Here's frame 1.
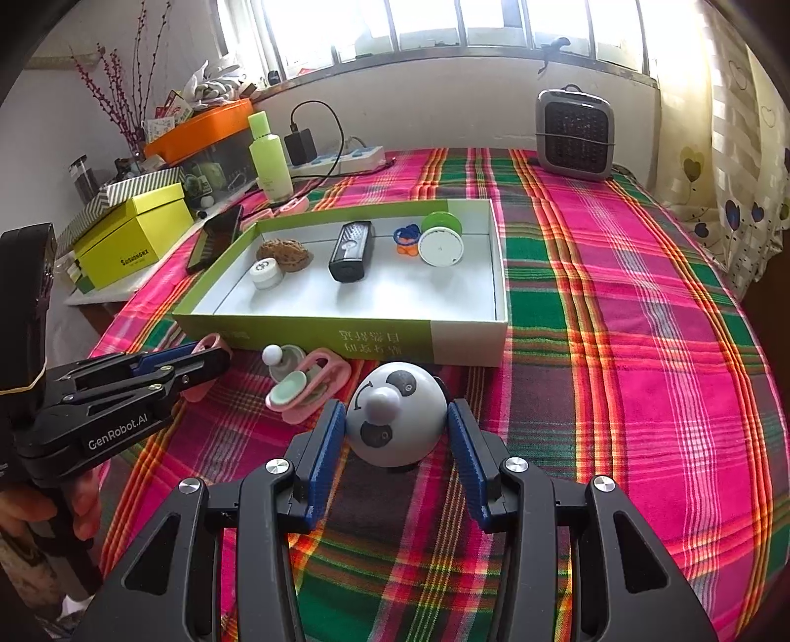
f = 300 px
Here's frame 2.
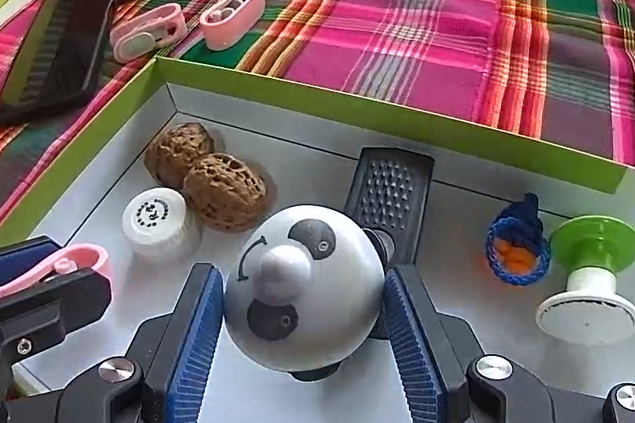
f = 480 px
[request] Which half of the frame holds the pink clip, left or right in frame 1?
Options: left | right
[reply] left
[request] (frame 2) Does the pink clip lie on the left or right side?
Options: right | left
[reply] left
